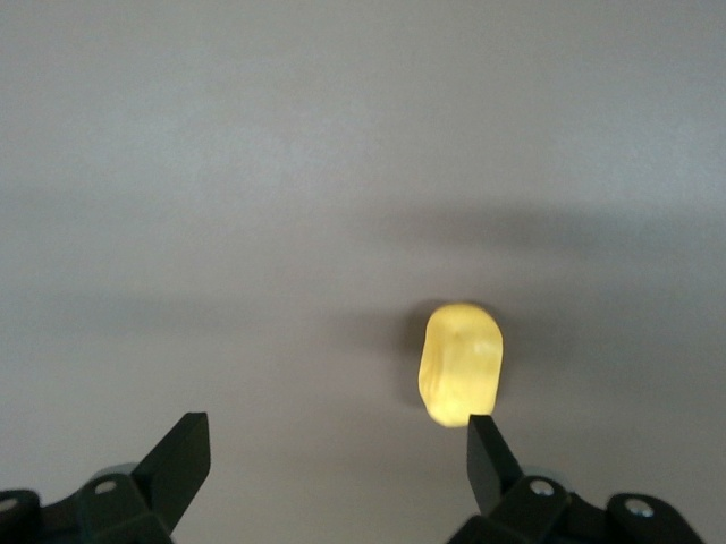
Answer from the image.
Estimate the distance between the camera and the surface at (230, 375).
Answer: 37.5 cm.
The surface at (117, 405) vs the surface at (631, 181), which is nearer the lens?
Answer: The surface at (631, 181).
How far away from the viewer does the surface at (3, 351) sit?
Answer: 38.7 cm.
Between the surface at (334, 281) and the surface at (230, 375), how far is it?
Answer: 12.3 cm.
